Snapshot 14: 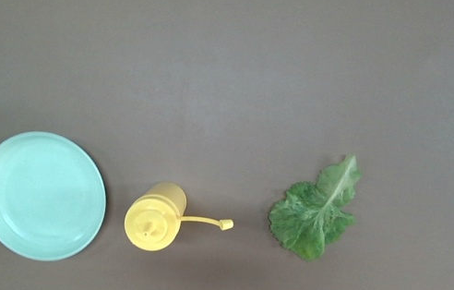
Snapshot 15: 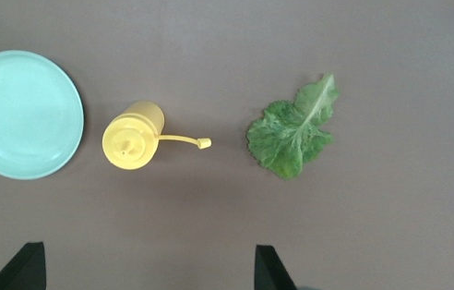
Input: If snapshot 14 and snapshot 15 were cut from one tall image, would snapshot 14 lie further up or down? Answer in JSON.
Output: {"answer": "up"}
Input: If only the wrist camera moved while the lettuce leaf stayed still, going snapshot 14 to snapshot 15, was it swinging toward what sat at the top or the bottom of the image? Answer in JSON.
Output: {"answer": "the bottom"}
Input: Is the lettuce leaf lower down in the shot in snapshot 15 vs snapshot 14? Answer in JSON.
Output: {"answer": "no"}
